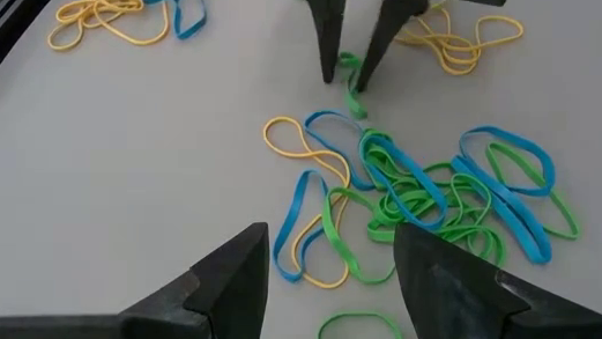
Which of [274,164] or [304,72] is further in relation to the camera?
[304,72]

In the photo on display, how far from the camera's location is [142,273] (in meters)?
0.23

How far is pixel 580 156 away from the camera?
26.8cm

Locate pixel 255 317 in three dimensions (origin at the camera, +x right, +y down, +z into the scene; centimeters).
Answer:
(-1.1, 3.5, 8.7)

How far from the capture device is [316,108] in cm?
29.4

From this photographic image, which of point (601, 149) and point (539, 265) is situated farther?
point (601, 149)

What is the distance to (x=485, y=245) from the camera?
23.1cm

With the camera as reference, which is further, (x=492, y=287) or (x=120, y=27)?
(x=120, y=27)

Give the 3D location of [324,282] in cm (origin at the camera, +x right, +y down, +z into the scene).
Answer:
(1.4, 6.9, 22.6)

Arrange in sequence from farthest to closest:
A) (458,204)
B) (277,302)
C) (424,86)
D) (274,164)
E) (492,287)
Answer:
(424,86) > (274,164) > (458,204) > (277,302) > (492,287)

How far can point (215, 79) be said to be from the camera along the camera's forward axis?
12.24 inches

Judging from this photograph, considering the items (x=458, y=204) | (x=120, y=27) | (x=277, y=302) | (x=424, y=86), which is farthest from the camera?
(x=120, y=27)

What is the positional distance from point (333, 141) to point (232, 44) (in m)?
0.13

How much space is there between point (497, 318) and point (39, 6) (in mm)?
449

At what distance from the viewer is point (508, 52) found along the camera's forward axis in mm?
320

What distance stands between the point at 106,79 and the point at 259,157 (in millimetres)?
156

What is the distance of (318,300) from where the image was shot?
22.1 centimetres

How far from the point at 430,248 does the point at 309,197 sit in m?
0.17

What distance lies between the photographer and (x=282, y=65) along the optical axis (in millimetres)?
318

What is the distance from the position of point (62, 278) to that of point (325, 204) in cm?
17.2

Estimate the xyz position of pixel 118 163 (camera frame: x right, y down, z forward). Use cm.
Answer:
(-13.4, -0.4, 27.2)

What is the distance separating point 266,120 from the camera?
28.9cm

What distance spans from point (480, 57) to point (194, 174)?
0.25 metres
